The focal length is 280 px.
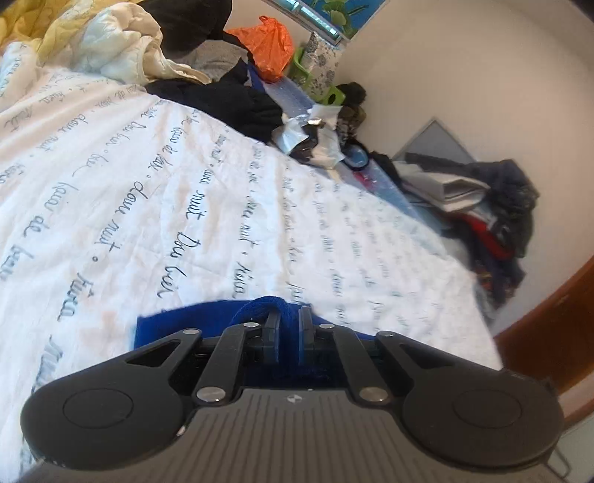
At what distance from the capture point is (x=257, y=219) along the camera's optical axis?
0.327 meters

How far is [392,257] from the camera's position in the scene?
0.500 m

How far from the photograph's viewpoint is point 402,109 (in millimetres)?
2128

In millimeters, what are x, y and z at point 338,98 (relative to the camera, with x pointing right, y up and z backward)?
(393, 1270, -2080)

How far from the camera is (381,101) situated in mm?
2255

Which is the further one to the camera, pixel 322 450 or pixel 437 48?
pixel 437 48

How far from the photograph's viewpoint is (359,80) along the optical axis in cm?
232.7

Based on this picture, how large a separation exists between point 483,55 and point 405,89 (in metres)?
0.871

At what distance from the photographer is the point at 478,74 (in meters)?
1.564

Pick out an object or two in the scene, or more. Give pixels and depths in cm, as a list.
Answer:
- orange bag (269, 46): 98.3 cm
- white printed bedsheet (156, 193): 25.4 cm
- blue garment (193, 321): 19.0 cm

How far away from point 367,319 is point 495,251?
1.551 meters

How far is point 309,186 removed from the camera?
0.472 meters

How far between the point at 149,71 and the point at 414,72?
8.165 feet

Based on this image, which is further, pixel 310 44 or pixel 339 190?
pixel 310 44

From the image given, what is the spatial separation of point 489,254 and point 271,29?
5.676 ft

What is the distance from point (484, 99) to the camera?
1581 millimetres

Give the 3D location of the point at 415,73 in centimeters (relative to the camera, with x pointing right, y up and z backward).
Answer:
(113.0, 159.7, -197.3)

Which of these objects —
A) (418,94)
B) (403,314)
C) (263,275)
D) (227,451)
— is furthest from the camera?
(418,94)
